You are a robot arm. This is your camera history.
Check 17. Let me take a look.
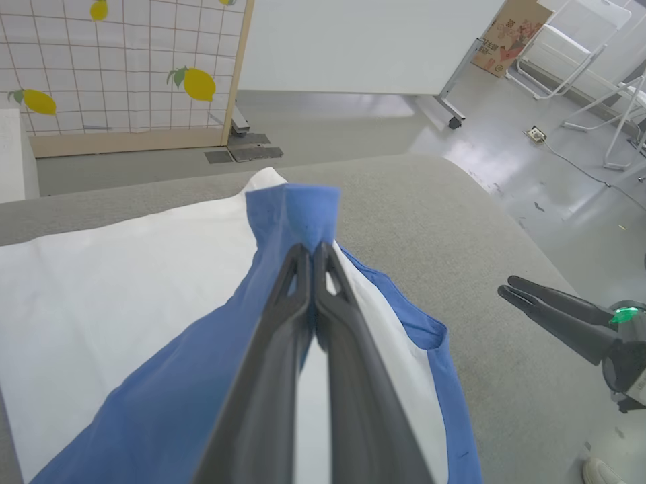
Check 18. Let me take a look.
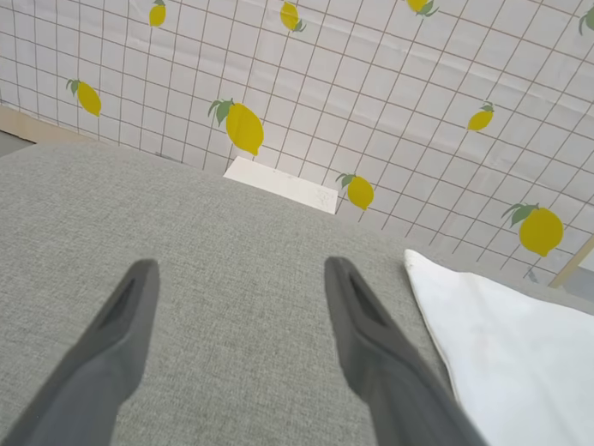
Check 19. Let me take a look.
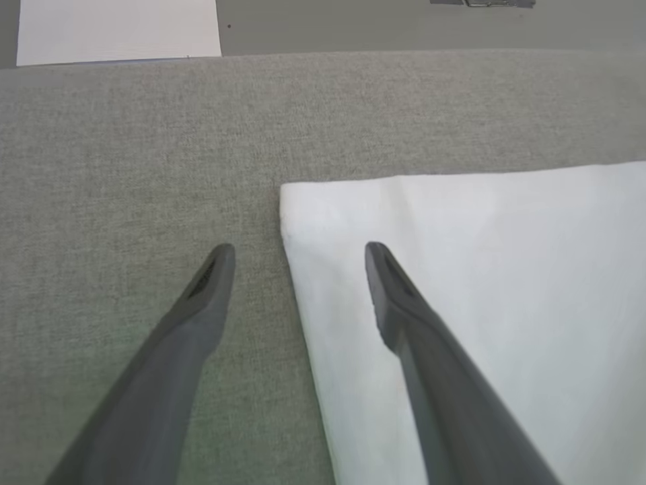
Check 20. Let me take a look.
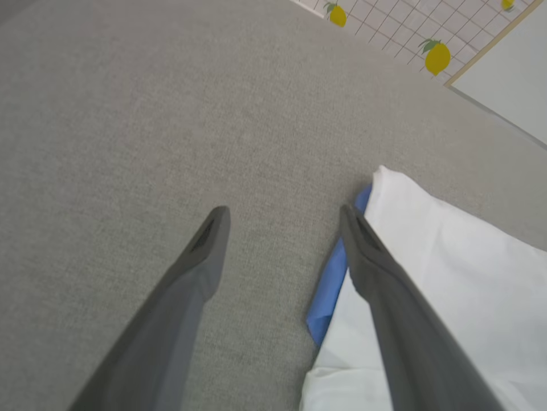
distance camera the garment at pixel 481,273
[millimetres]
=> approximately 235 mm
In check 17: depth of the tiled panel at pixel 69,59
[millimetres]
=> approximately 568 mm
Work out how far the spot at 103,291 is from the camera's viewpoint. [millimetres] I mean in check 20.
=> approximately 155 mm
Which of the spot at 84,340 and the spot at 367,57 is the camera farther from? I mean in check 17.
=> the spot at 367,57
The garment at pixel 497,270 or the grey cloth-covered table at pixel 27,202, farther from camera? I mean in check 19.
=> the garment
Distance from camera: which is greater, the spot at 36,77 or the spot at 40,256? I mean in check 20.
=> the spot at 36,77
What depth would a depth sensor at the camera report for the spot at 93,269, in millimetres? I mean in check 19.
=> approximately 101 mm
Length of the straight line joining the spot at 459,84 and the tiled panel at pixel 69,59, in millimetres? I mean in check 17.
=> approximately 2061 mm
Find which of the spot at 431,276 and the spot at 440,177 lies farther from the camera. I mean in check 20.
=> the spot at 440,177
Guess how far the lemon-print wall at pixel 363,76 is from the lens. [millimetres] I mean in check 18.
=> approximately 738 mm
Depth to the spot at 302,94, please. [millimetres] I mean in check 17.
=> approximately 1276 mm
